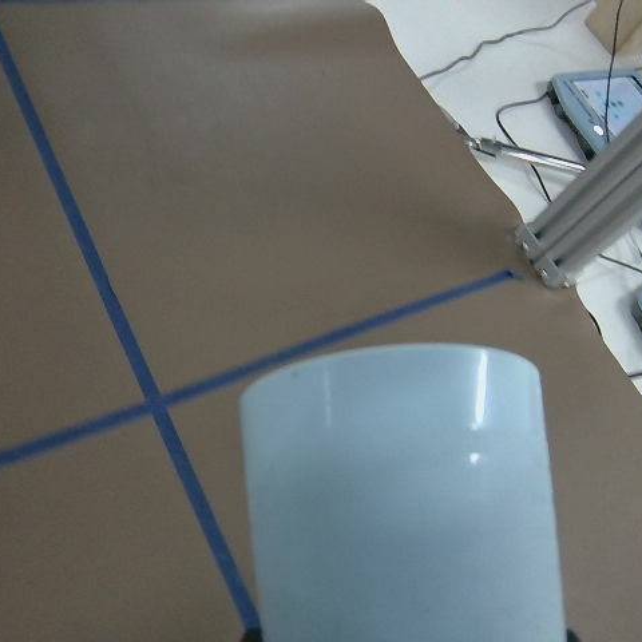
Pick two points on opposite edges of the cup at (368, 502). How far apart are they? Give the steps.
Physical size ≈ 8.6 cm
Endpoints: (248, 512), (551, 487)
Size in the image = sqrt((551 - 248)^2 + (512 - 487)^2) = 304 px
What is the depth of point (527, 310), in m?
0.572
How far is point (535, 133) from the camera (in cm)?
91.1
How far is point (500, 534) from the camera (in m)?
0.157
